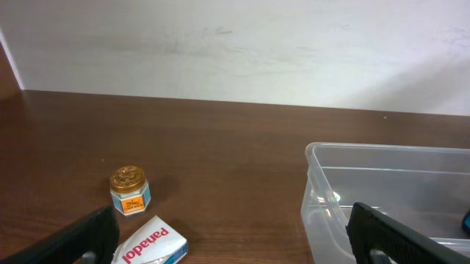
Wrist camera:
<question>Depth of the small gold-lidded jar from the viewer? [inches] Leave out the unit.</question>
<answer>10.7</answer>
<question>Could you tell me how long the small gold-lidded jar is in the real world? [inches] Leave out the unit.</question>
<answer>2.2</answer>
